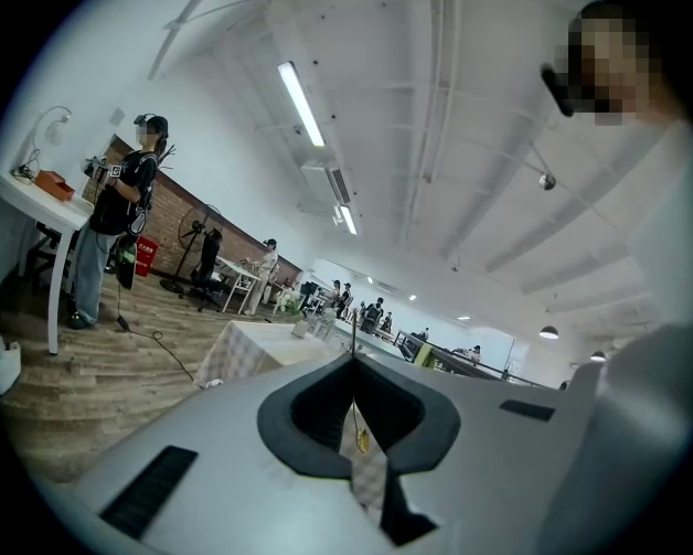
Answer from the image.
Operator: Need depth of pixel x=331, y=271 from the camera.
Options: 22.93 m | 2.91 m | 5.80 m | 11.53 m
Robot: 5.80 m
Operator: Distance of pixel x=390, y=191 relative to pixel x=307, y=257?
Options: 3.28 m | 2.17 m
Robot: 3.28 m
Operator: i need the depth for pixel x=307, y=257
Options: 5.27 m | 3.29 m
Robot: 5.27 m
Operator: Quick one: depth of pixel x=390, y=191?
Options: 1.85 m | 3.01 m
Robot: 3.01 m
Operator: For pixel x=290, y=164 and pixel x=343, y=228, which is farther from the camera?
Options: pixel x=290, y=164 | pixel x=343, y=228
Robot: pixel x=343, y=228
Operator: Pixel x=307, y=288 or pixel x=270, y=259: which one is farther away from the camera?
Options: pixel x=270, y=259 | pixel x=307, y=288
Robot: pixel x=307, y=288
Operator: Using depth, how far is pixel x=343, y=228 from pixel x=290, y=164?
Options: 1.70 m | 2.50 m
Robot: 2.50 m
